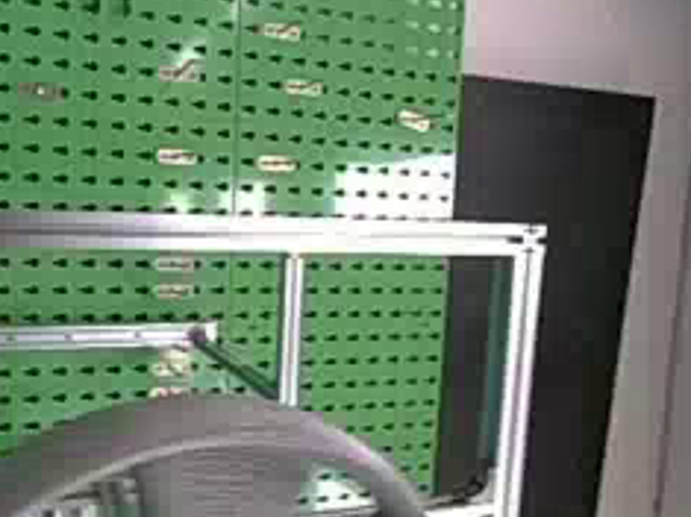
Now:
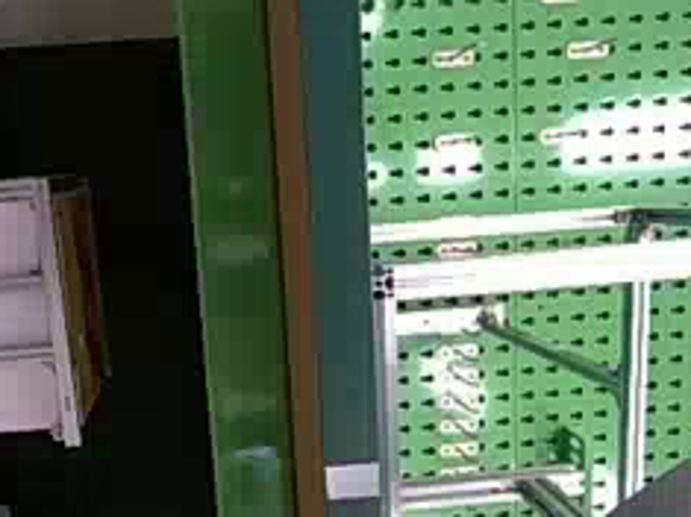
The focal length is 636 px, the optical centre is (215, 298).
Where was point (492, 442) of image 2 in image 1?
hidden
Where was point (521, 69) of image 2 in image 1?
[243, 95]
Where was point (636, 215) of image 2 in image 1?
hidden
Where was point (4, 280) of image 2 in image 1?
out of view
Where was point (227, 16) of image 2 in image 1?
out of view
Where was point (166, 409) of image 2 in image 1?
out of view
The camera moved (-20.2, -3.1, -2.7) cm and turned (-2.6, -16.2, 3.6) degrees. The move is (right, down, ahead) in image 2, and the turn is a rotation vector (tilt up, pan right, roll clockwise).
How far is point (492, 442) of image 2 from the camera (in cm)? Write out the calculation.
Match in image 1: hidden, so can't triangulate
Estimated depth ≈ 125.9 cm
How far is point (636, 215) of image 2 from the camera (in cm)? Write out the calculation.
Match in image 1: hidden, so can't triangulate
Estimated depth ≈ 74.1 cm
